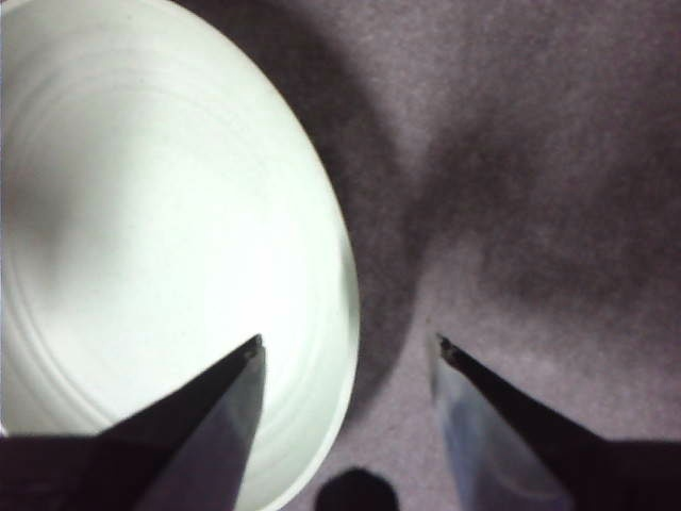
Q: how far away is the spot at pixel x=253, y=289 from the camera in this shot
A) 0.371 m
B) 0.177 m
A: B) 0.177 m
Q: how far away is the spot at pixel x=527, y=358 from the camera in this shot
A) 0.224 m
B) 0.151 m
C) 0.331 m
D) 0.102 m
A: B) 0.151 m
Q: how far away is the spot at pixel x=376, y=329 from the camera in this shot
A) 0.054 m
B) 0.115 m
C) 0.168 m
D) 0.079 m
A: C) 0.168 m
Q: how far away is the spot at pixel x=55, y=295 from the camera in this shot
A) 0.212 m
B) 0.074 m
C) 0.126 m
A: A) 0.212 m
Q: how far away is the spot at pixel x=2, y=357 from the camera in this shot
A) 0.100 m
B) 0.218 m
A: B) 0.218 m
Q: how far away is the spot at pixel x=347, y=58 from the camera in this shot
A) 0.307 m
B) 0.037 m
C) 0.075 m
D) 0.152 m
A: D) 0.152 m
